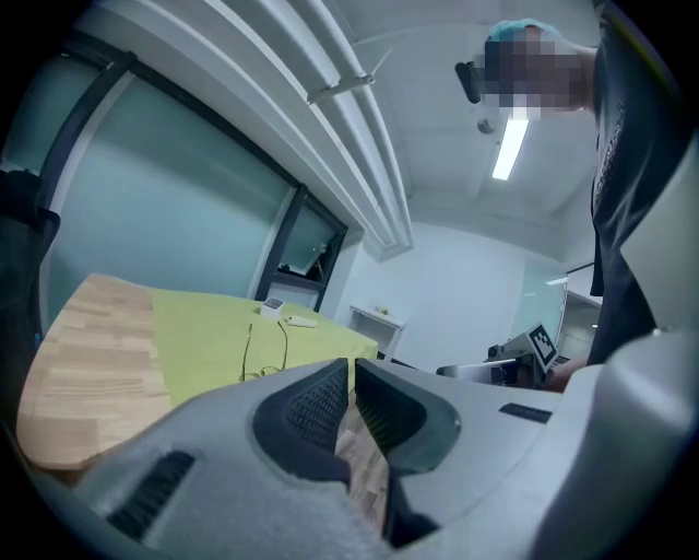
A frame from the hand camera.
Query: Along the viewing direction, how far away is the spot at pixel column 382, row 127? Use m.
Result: 0.803 m
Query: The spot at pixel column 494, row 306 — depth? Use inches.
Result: 73.3 in
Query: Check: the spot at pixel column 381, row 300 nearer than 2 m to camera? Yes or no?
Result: no
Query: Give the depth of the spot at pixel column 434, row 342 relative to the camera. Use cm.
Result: 215.2 cm
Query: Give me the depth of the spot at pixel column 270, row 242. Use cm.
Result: 135.4 cm
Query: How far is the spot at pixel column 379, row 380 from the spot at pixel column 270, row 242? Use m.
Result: 1.505 m
